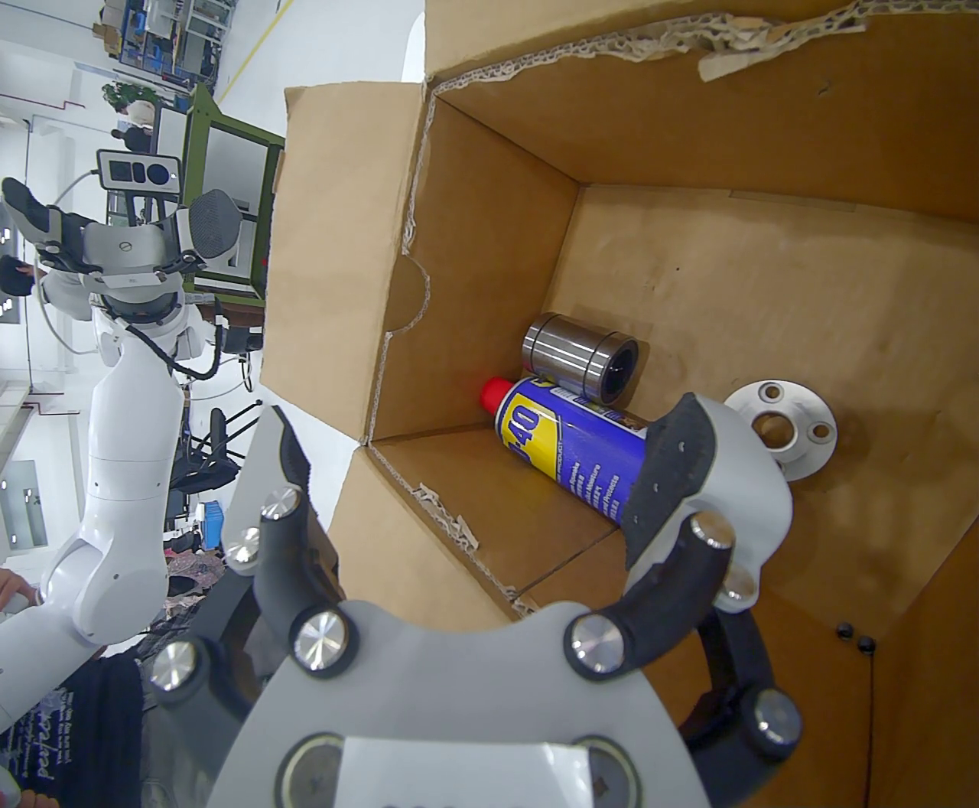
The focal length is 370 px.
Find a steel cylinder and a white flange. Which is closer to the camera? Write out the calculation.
Steel cylinder: pixel (577, 356), depth ≈ 24.9 cm
White flange: pixel (780, 428), depth ≈ 20.0 cm
Comparison: 20.0 < 24.9
Closer to the camera: white flange
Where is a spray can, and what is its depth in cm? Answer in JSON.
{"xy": [574, 453], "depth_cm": 24.0}
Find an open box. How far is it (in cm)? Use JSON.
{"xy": [489, 231], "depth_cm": 25.4}
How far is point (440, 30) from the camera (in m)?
0.17
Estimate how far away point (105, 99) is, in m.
4.00
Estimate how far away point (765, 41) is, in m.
0.09
